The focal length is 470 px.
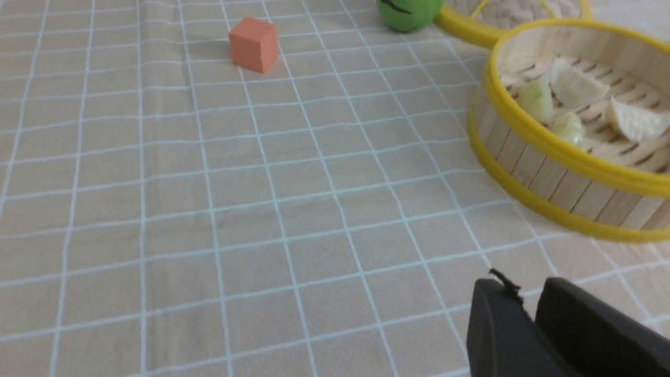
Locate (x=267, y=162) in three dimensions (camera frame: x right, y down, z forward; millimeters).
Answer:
(-59, -27, 397)

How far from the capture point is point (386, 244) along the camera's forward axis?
1.160ft

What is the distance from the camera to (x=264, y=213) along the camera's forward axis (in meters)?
0.36

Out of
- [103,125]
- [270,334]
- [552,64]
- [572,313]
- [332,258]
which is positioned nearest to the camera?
[572,313]

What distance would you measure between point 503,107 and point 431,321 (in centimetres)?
18.2

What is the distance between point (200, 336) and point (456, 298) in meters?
0.17

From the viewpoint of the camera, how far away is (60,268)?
0.31 m

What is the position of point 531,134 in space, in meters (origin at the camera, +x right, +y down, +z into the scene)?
(0.148, -0.046, 0.363)

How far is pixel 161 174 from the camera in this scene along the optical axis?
0.38 meters

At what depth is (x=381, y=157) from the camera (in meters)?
0.42

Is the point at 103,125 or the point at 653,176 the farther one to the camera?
the point at 103,125

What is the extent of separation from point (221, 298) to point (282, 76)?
0.25 metres

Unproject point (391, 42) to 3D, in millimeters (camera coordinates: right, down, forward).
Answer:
(61, -175, 546)

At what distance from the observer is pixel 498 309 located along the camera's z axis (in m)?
0.10

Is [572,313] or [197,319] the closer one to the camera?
[572,313]

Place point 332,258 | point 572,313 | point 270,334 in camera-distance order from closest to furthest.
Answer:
1. point 572,313
2. point 270,334
3. point 332,258

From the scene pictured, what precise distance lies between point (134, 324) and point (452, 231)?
23.4 cm

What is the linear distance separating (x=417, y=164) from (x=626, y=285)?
184mm

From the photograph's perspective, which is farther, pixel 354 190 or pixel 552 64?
pixel 552 64

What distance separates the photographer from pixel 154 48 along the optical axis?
0.49 m

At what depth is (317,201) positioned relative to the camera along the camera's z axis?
0.37 metres

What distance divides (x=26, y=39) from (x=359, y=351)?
456 millimetres

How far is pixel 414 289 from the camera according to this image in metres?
0.33
